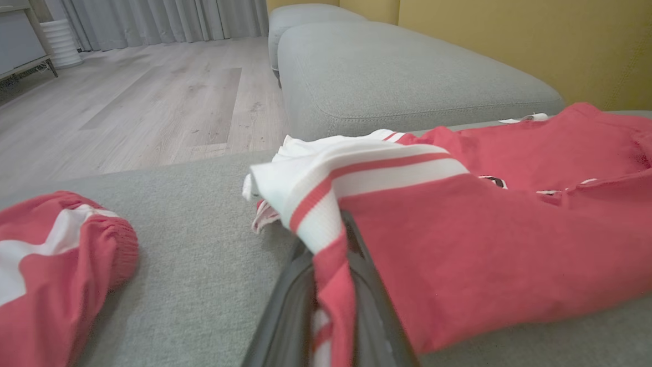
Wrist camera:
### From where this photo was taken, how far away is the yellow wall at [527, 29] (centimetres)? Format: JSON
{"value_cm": 67.5}

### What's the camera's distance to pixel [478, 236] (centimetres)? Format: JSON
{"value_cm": 11.9}

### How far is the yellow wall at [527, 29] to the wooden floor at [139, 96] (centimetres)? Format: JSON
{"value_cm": 184.1}

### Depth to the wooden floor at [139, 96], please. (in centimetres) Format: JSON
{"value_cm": 158.4}

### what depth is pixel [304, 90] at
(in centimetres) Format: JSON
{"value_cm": 61.9}

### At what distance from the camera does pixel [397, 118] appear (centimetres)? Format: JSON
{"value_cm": 48.1}

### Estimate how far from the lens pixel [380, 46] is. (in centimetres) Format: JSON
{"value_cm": 73.5}

